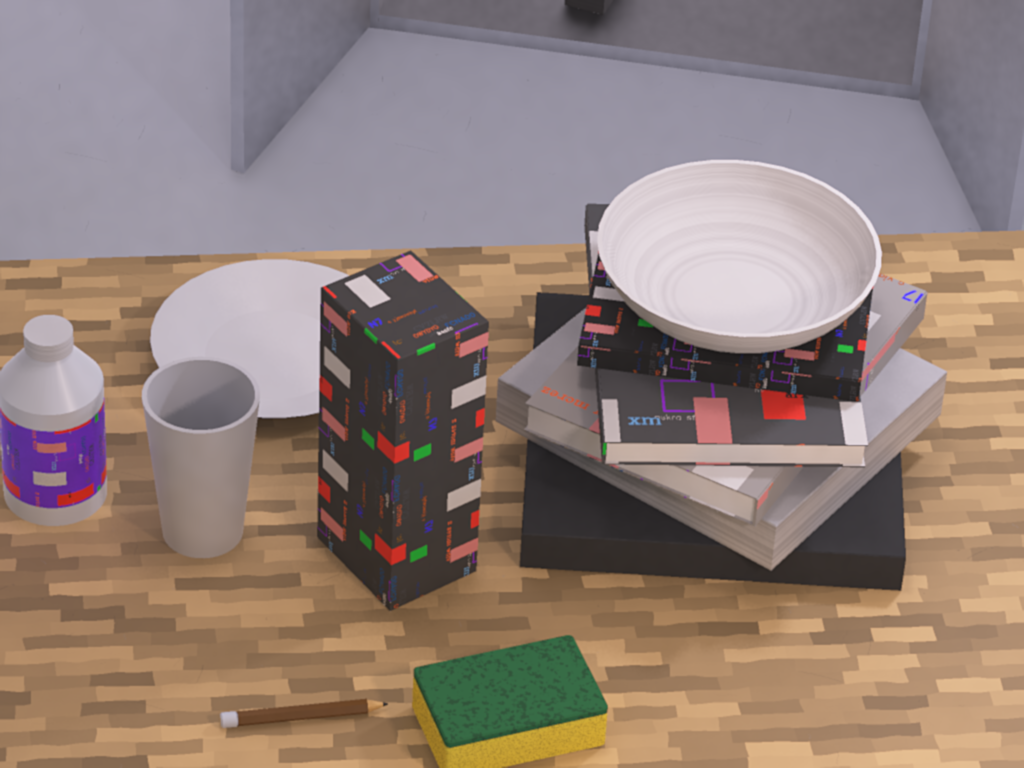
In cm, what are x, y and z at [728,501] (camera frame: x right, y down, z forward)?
(13.2, 7.1, 233.8)

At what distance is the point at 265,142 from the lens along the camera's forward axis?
12.411ft

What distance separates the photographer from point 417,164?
3783mm

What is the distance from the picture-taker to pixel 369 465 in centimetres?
231.1

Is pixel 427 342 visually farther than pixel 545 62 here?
No

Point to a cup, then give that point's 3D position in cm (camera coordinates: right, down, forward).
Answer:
(201, 451), at (-18.8, 4.1, 232.2)

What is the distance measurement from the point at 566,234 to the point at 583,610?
136.7 centimetres

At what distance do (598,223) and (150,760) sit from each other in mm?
482

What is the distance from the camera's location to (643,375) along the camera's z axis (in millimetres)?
2376

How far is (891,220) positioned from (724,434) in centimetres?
144.3

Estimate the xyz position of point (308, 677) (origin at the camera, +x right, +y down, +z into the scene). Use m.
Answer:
(-0.123, 0.177, 2.316)

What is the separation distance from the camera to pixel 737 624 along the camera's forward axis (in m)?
2.367

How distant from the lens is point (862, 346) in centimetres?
238.0

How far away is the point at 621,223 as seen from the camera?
2.411 metres

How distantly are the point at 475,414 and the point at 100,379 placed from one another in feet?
0.798

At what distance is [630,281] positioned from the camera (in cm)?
239.3

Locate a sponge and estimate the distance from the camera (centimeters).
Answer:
[510,705], 225.8 centimeters

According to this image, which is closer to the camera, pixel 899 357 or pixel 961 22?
pixel 899 357

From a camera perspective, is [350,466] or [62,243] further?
[62,243]
